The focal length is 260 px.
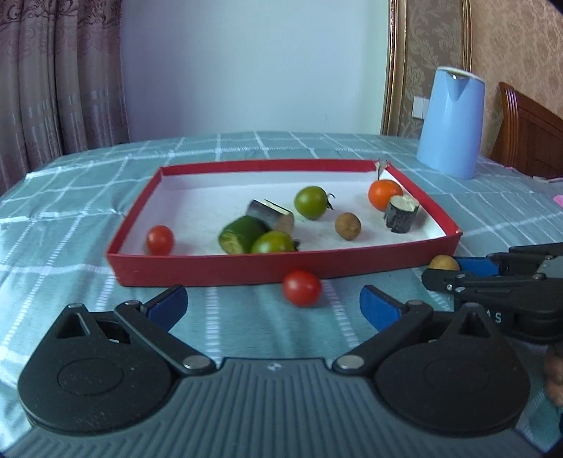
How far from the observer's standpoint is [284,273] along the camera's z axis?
190mm

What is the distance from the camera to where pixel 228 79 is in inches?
39.55

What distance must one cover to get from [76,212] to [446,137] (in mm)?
662

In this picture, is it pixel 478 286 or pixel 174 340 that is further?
pixel 478 286

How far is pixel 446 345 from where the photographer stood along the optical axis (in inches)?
2.28

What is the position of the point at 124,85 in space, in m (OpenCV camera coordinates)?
(-0.742, -0.683, 1.013)

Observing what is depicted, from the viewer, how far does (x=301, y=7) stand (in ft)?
2.67

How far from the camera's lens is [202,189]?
0.33 meters

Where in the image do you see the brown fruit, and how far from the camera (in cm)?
[442, 262], 18.9 cm

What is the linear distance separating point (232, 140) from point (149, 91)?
2.700ft

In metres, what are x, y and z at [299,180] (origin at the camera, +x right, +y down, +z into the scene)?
(0.033, -0.057, 0.352)

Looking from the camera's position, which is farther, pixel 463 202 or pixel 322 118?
pixel 322 118

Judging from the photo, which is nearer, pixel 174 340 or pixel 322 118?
pixel 174 340

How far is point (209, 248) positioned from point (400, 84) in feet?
3.31

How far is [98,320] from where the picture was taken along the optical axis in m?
0.08

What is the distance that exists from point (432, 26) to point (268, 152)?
96.4 cm

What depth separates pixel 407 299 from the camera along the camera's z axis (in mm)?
184

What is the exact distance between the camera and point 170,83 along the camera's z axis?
3.334 feet
